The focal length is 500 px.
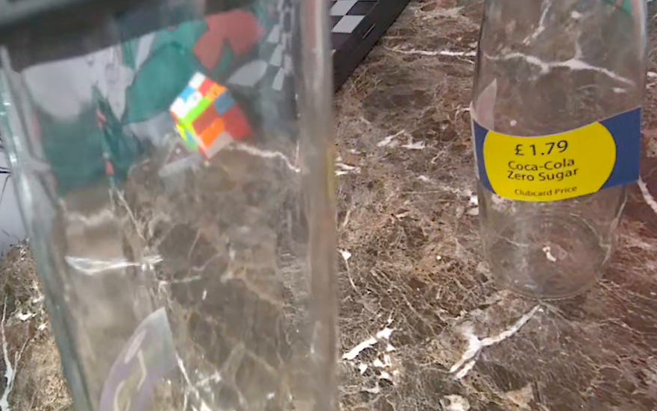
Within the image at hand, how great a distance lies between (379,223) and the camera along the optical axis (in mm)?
440

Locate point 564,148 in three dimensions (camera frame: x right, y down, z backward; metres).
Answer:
(0.106, -0.023, -0.269)

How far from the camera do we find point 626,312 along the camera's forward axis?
344 mm

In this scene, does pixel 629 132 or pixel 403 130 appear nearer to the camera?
pixel 629 132

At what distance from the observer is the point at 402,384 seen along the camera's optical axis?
1.122ft

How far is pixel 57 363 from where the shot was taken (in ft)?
1.402

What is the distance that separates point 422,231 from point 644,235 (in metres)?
0.136

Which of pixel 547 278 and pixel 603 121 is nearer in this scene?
pixel 603 121

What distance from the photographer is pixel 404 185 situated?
18.17 inches

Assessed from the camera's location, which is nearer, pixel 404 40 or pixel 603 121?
pixel 603 121

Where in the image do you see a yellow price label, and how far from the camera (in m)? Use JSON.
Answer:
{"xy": [552, 166], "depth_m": 0.277}

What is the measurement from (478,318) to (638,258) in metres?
0.101

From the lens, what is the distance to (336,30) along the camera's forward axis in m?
0.591

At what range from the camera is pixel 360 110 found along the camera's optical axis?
1.799ft

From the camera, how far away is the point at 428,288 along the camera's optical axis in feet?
1.270

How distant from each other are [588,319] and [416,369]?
10.6 centimetres

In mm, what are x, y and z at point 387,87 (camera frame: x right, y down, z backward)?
(54, -110, -559)

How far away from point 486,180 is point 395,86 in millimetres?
268
